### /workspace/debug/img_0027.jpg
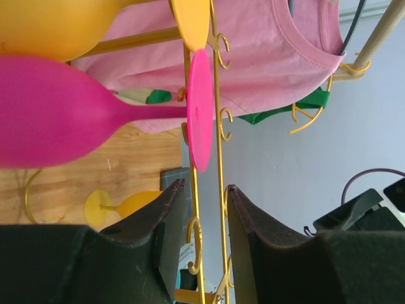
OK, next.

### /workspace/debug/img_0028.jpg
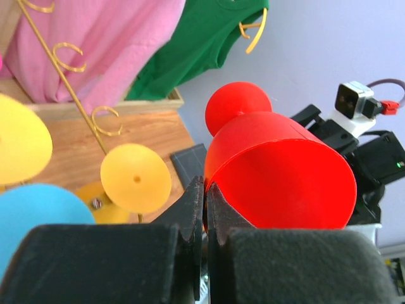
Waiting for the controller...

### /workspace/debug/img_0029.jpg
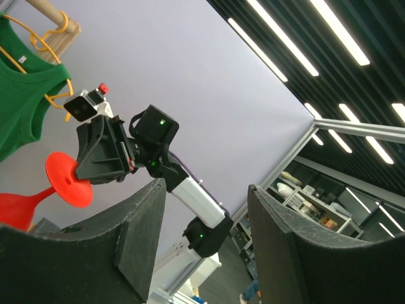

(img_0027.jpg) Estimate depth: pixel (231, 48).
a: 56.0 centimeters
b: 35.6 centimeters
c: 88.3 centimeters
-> b: 35.6 centimeters
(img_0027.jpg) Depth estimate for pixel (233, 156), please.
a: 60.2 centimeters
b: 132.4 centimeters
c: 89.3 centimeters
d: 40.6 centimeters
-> c: 89.3 centimeters
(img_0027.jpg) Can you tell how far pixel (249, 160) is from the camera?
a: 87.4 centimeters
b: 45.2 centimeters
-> a: 87.4 centimeters
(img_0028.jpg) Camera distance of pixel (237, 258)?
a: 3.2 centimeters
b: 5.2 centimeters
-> a: 3.2 centimeters
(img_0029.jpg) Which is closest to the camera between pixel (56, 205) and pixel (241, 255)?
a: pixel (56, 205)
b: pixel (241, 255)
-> a: pixel (56, 205)
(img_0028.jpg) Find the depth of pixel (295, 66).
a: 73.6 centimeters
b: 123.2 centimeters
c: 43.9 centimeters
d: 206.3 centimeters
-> a: 73.6 centimeters
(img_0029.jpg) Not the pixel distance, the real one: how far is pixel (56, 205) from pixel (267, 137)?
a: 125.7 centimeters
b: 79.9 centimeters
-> b: 79.9 centimeters
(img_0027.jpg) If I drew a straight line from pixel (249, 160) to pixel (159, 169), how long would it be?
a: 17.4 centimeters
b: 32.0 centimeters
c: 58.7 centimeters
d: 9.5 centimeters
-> b: 32.0 centimeters
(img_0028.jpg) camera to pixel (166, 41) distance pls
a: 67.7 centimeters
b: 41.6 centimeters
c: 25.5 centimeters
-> b: 41.6 centimeters
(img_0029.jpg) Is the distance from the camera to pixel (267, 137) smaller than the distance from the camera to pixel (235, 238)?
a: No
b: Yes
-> b: Yes
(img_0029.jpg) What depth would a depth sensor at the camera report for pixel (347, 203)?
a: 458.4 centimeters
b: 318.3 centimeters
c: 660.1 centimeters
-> a: 458.4 centimeters
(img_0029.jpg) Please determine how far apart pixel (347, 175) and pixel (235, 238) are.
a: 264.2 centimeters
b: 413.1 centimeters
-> a: 264.2 centimeters
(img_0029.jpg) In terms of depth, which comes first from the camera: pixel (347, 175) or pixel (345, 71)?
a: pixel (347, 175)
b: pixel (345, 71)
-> b: pixel (345, 71)
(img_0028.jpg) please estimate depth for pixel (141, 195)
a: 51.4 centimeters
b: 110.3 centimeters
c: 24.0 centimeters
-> c: 24.0 centimeters
